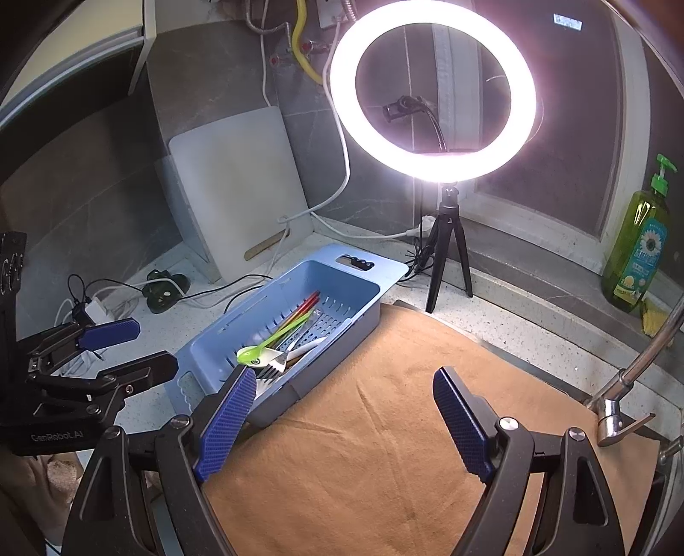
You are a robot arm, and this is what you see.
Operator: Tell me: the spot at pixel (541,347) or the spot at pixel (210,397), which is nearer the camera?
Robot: spot at pixel (210,397)
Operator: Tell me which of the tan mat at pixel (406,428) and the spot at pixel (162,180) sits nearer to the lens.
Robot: tan mat at pixel (406,428)
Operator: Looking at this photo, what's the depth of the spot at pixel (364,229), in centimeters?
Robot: 59.5
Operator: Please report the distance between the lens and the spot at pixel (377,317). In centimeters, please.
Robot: 39.4
